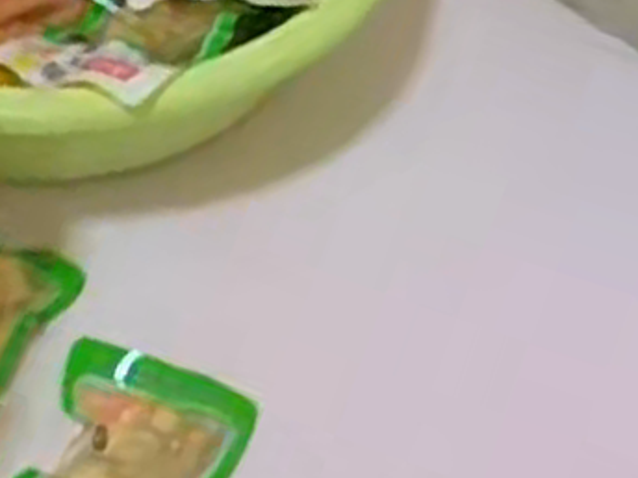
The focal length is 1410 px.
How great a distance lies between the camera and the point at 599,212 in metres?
0.764

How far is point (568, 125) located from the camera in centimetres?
77.5

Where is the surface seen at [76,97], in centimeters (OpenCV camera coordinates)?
(-9.2, -5.4, 52.8)

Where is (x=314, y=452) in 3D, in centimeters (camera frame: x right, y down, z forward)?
(-0.2, 8.5, 57.0)

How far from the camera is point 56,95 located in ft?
1.732

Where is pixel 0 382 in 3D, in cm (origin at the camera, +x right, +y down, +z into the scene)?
(-12.8, 5.8, 56.2)

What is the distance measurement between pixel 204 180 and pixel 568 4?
0.850 feet

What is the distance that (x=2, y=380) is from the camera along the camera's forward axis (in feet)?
1.846

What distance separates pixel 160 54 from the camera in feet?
1.892

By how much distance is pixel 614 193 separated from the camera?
29.94 inches

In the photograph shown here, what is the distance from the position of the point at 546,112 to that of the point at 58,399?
0.344 meters

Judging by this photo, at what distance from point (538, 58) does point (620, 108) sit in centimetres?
5.3

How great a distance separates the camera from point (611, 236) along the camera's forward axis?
0.758 meters

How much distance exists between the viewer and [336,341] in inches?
23.55

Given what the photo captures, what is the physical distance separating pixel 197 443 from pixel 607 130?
0.322 m

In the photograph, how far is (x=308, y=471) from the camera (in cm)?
56.5
